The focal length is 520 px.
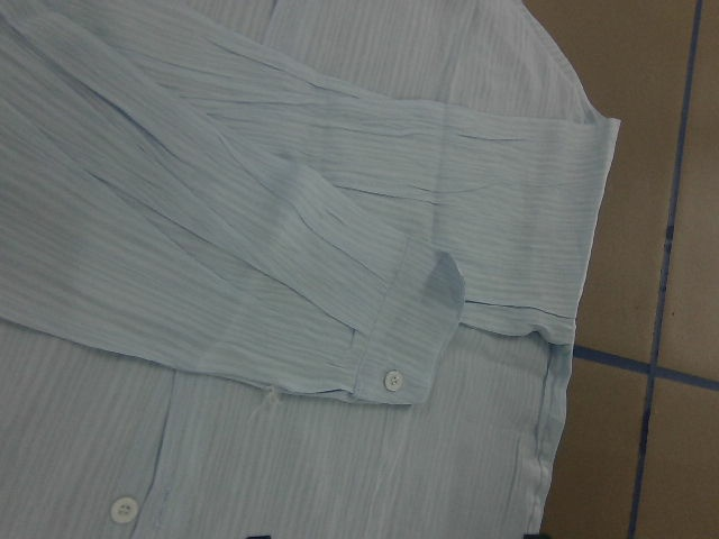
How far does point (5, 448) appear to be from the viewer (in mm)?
234

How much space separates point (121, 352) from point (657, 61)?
0.518m

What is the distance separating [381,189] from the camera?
33.3 cm

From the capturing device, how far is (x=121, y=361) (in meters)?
0.259

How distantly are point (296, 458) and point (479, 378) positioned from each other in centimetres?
14.3

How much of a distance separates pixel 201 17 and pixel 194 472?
241 millimetres

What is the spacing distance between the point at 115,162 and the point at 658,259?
46.2 centimetres

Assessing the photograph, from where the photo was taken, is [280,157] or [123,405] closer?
[123,405]

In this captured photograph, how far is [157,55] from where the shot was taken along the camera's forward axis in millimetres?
267

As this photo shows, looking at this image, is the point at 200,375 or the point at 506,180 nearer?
the point at 200,375

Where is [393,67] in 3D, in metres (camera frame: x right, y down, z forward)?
(0.022, -0.134, 0.341)

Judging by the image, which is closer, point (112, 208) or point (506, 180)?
point (112, 208)

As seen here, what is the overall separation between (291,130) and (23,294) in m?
0.160

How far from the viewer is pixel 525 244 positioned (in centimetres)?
39.1

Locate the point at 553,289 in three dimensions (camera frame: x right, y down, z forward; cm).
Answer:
(14.6, 1.3, 39.4)

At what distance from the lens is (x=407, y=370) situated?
1.097ft

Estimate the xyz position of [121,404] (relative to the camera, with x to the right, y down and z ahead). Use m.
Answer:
(-0.118, 0.065, 0.258)

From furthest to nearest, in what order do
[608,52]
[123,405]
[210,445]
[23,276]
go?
1. [608,52]
2. [210,445]
3. [123,405]
4. [23,276]

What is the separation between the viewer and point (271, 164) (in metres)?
0.294

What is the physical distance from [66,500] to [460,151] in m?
0.308

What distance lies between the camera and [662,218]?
19.25 inches

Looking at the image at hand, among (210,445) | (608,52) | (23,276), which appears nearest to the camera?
(23,276)

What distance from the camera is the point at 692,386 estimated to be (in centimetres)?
51.0
